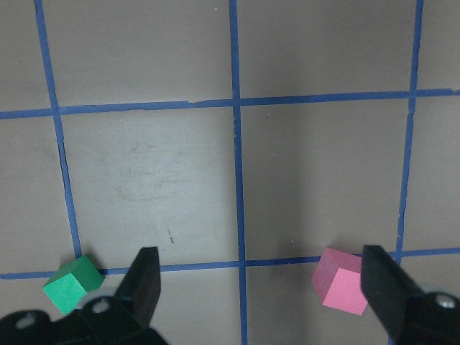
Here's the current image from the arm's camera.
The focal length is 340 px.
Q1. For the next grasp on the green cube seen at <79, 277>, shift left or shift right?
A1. left

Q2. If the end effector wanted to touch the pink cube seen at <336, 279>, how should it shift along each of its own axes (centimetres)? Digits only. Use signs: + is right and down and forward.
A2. (11.7, 16.5, 26.7)

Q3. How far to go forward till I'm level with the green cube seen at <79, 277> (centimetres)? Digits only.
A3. 26.7

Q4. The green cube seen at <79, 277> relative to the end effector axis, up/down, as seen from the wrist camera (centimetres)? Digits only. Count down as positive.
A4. 16.5

